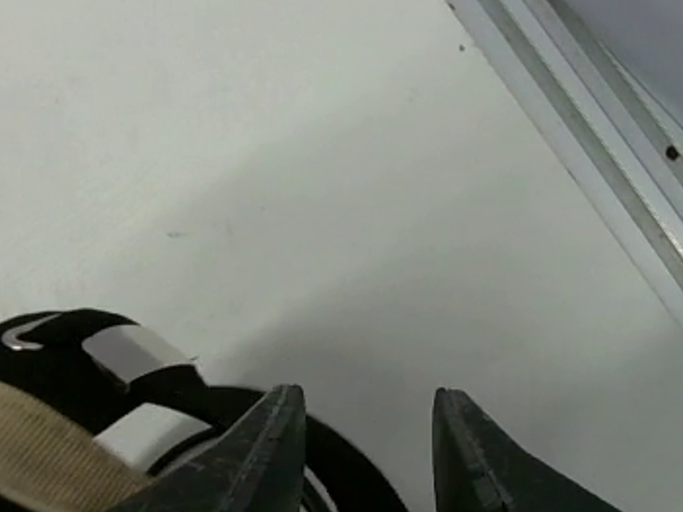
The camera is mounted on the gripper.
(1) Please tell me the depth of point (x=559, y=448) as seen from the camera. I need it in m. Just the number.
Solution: 0.334
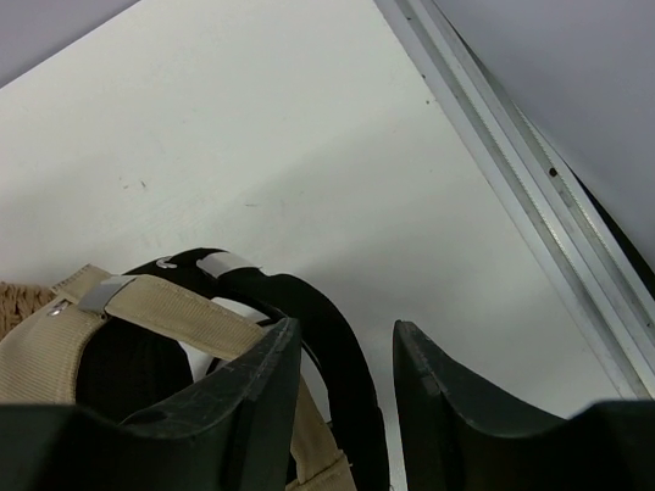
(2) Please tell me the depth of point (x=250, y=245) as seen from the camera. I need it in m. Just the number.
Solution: 0.405
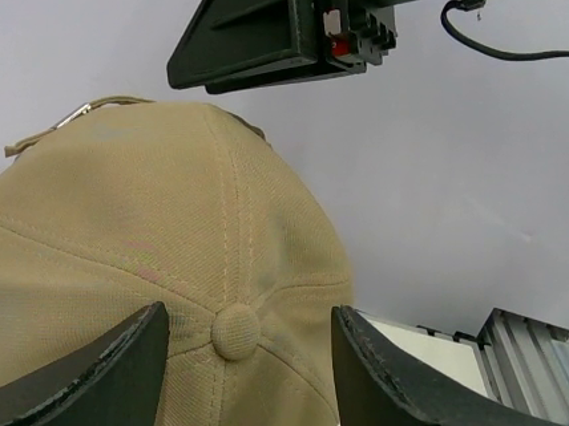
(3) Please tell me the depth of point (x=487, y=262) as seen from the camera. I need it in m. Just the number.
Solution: 0.569
